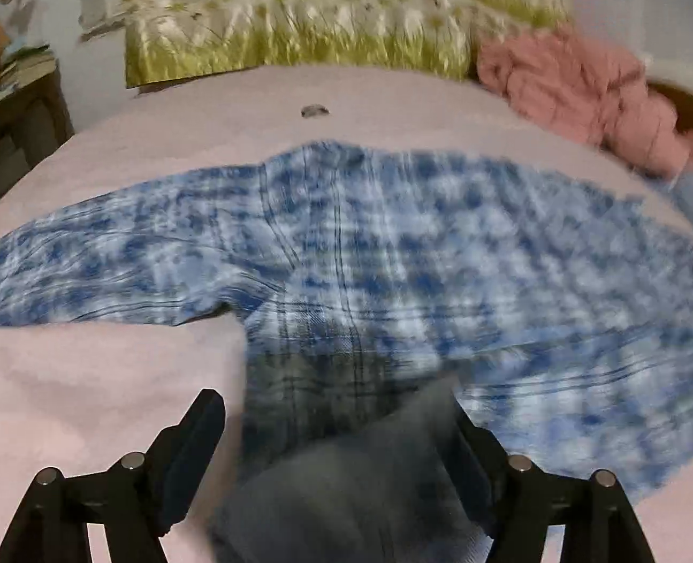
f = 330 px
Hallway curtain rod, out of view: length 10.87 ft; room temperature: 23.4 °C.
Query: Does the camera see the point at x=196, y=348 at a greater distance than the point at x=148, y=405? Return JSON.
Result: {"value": true}
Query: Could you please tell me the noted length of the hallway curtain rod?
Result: The noted length of the hallway curtain rod is 10.87 ft.
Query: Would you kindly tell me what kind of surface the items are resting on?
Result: They are resting on what looks like a bed with a pale pink cover.
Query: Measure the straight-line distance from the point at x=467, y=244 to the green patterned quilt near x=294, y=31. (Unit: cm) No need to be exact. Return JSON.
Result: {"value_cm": 98}
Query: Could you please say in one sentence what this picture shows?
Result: The picture shows a gripper over a blue and white plaid garment laid out on a pale pink covering, with other fabrics around it.
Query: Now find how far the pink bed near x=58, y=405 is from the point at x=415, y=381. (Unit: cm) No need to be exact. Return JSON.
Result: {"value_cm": 24}
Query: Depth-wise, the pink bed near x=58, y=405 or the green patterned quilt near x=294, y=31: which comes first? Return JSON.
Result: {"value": "pink bed"}
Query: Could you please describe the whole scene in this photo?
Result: A blue and white plaid garment is spread out on a pale pink surface that looks like a bed, with a dark piece of fabric in front of it between two black gripper fingers. Behind it, a shiny yellow-green patterned cloth lies along the far edge. A crumpled reddish-pink cloth is bunched up at the upper right.
